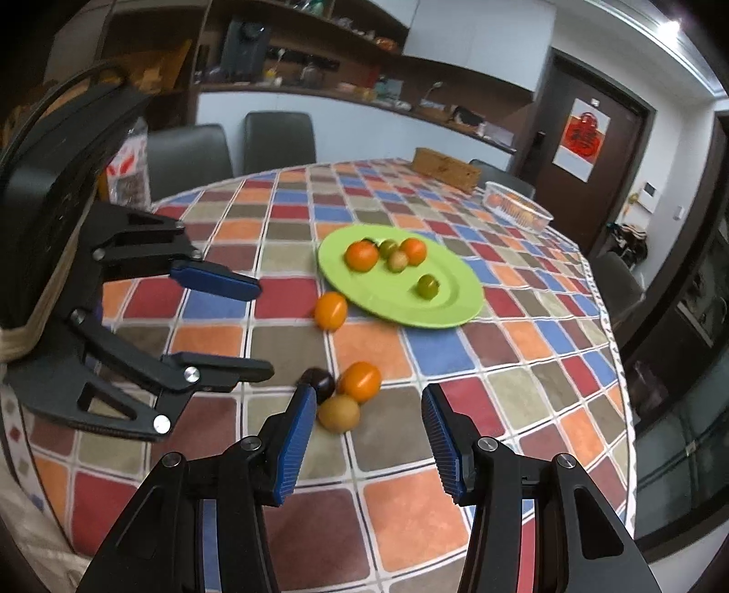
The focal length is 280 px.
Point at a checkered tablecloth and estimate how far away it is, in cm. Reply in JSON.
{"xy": [410, 502], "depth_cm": 16.4}
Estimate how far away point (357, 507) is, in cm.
15.5
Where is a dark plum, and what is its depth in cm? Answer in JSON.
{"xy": [321, 381], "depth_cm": 20.2}
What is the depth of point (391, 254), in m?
0.362
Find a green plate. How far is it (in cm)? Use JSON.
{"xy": [456, 292], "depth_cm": 35.5}
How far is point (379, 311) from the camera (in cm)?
27.7
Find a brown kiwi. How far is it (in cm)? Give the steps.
Location: (338, 413)
Endpoints: (327, 399), (351, 430)
Apparent span = √((351 − 327)² + (430 − 399)²) = 39 px
Actual span ≈ 2.7 cm
Distance from the camera = focal length × actual span / apparent span = 280 × 2.7 / 39 = 19.4 cm
